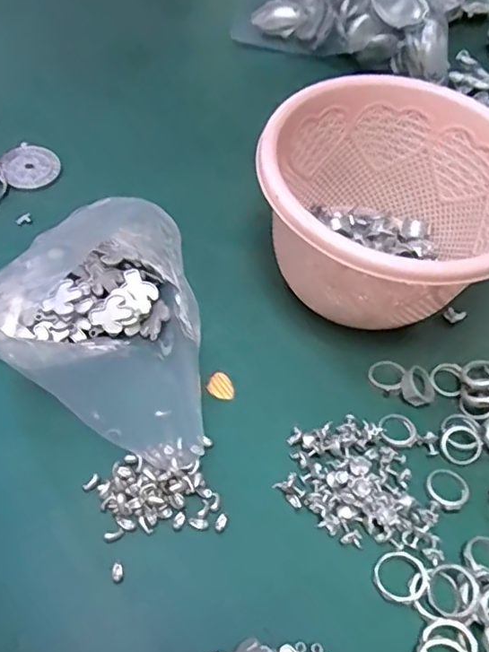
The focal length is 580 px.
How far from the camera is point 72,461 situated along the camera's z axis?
295mm

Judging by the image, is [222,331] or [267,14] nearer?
[222,331]

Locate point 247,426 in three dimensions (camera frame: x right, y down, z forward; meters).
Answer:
(0.001, 0.057, 0.324)

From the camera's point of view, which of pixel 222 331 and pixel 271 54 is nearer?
pixel 222 331

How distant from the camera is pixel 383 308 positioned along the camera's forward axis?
1.086ft

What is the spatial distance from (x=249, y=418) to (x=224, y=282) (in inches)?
3.77

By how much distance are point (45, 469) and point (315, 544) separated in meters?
0.145

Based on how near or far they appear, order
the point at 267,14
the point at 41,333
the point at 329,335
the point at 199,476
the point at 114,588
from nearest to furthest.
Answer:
1. the point at 114,588
2. the point at 199,476
3. the point at 41,333
4. the point at 329,335
5. the point at 267,14

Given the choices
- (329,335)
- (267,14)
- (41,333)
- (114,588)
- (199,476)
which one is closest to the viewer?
(114,588)

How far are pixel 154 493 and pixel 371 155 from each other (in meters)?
0.262

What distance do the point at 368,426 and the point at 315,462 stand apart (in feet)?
0.125

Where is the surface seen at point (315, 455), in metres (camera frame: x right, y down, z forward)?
(0.038, 0.070, 0.311)

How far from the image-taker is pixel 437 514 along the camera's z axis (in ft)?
0.984

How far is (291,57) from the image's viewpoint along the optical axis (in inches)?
21.24

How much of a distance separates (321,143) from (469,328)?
0.490 feet

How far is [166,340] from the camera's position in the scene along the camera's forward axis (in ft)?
1.135

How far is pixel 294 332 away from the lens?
1.201 feet

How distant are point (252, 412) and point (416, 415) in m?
0.093

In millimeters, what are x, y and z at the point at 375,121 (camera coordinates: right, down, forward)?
(81, -126, 391)

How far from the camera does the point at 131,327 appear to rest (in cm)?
34.7

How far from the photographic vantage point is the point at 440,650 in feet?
0.848

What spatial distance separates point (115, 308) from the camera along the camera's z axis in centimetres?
34.0

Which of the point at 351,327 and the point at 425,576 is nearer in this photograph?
the point at 425,576
